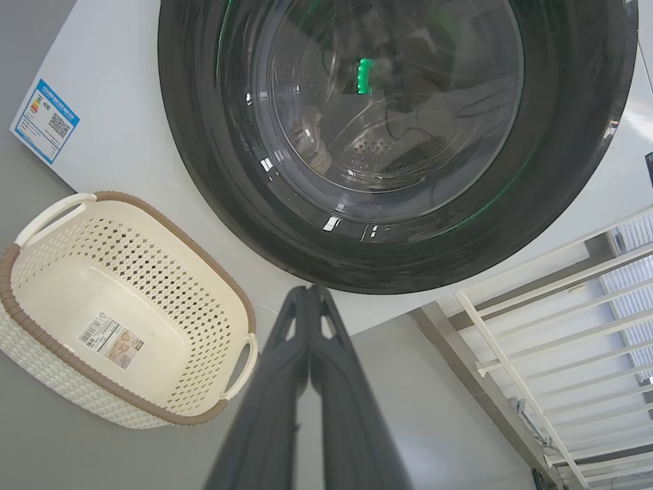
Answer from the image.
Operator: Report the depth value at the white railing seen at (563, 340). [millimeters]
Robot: 1547 mm.
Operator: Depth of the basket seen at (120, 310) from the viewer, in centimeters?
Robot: 46.7 cm.
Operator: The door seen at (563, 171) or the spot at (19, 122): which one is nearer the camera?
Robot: The door seen at (563, 171).
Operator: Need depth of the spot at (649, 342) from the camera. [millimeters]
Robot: 1397 mm.
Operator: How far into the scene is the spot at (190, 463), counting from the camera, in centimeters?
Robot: 44.9 cm.
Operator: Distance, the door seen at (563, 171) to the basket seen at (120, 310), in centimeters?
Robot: 57.6 cm.
